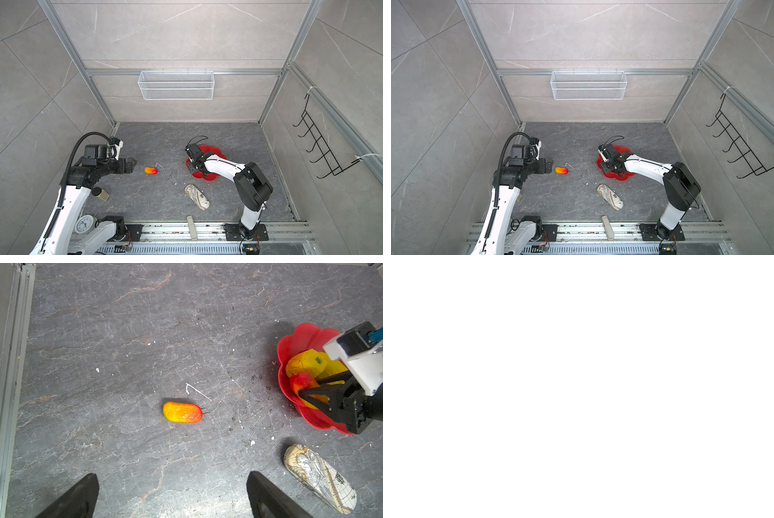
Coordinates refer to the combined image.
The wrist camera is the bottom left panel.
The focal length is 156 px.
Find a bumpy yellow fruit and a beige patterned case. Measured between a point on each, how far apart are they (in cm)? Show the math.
Bumpy yellow fruit: at (304, 363), depth ≈ 33.6 cm
Beige patterned case: at (320, 478), depth ≈ 31.6 cm
Offset across the image ≈ 22.4 cm
Depth offset = 33.6 − 31.6 = 2.0 cm
Total distance = √(offset across the image² + depth offset²) = √(22.4² + 2.0²) = 22.5 cm
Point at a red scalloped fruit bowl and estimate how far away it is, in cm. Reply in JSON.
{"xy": [299, 334], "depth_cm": 39.8}
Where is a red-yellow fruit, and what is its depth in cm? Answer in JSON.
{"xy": [301, 381], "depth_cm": 31.7}
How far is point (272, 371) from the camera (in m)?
0.398
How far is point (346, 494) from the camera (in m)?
0.314
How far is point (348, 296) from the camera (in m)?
0.500
